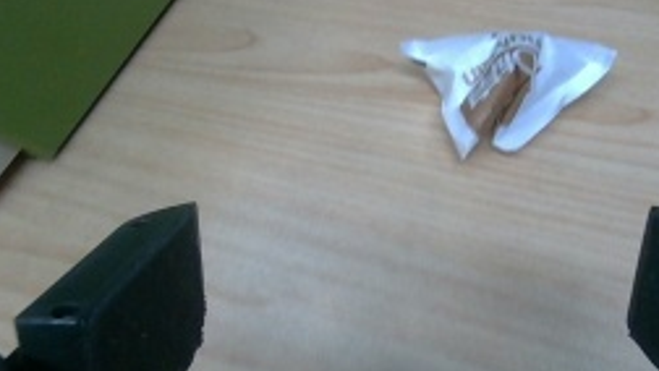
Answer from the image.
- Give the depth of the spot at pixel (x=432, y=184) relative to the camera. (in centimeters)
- roughly 16.2 cm
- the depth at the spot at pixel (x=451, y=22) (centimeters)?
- roughly 20.7 cm
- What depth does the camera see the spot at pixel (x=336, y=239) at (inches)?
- roughly 6.1 in
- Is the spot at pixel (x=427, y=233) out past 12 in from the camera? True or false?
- false
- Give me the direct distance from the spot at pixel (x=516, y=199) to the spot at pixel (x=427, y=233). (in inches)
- roughly 1.1 in
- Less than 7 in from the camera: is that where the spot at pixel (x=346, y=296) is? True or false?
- true
